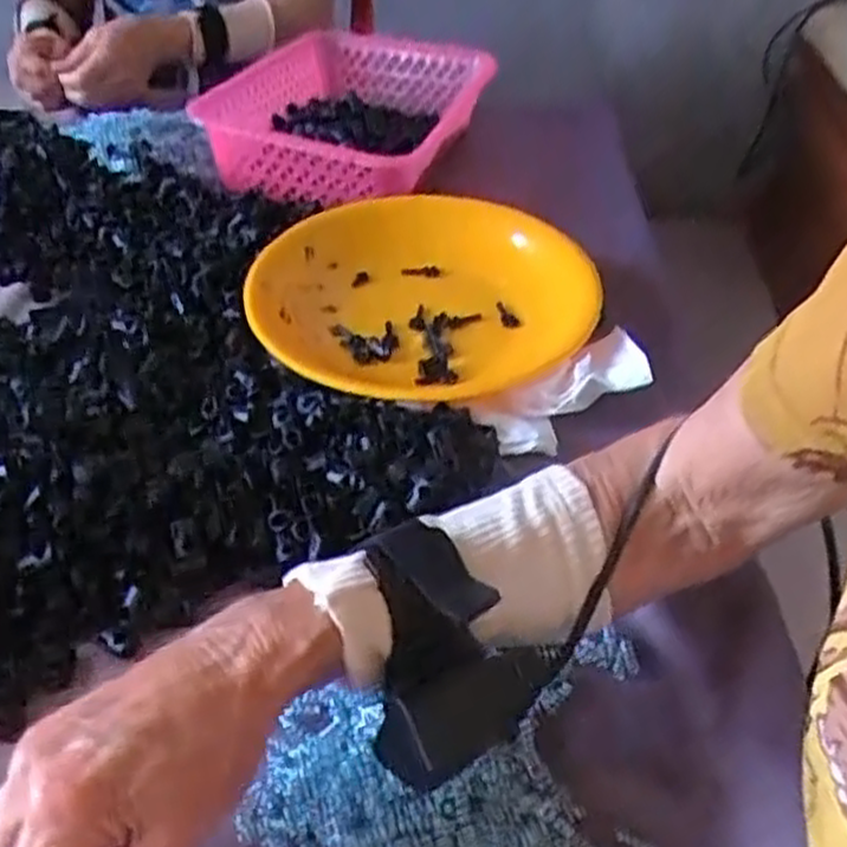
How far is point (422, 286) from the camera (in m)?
0.629
